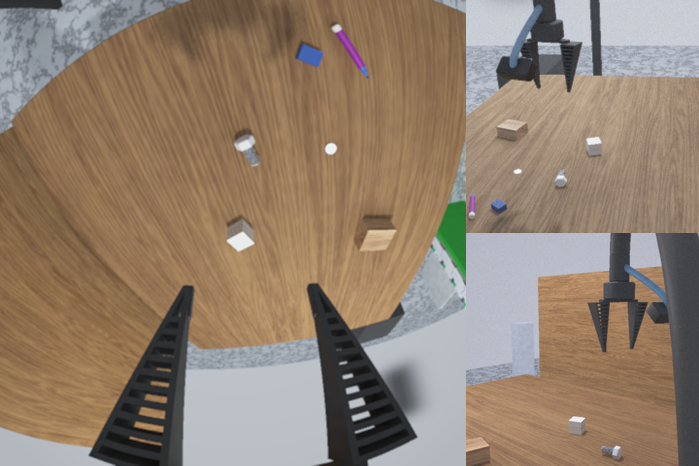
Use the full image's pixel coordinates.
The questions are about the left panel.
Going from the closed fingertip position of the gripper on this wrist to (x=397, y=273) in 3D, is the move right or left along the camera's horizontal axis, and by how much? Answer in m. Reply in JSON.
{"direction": "right", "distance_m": 0.485}

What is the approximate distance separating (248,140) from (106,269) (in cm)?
59.1

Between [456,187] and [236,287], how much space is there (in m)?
1.87

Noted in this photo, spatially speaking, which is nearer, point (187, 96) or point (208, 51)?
point (208, 51)

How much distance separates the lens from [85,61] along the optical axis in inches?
8.30

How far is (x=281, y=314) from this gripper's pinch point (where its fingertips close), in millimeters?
608

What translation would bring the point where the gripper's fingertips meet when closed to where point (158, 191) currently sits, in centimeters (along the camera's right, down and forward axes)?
(-14.2, -10.6, 24.3)

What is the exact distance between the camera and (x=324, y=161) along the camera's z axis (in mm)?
330

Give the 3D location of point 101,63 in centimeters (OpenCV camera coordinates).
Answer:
(-19.1, -24.4, 21.8)

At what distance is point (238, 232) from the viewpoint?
1.298ft

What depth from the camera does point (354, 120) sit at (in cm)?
27.8

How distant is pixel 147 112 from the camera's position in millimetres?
279

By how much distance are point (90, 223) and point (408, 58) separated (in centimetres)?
66.9

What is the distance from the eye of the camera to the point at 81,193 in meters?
0.37

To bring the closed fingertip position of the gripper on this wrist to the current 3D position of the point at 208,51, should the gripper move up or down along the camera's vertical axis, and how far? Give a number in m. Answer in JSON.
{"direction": "up", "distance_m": 0.268}

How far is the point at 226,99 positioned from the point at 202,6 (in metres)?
0.14

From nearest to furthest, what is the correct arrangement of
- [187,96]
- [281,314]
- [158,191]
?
[187,96]
[158,191]
[281,314]

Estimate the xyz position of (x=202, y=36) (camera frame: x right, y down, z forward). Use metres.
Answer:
(-0.040, -0.252, 0.208)

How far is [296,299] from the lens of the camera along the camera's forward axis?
614 millimetres

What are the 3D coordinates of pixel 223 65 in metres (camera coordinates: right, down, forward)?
(-0.013, -0.219, 0.237)

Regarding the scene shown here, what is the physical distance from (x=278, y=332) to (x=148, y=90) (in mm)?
840

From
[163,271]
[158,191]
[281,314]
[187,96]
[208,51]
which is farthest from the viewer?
[281,314]

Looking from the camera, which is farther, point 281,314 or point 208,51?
point 281,314

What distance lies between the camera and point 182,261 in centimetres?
50.2

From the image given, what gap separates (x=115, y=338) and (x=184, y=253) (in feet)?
1.30

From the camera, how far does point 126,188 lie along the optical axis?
0.37 metres
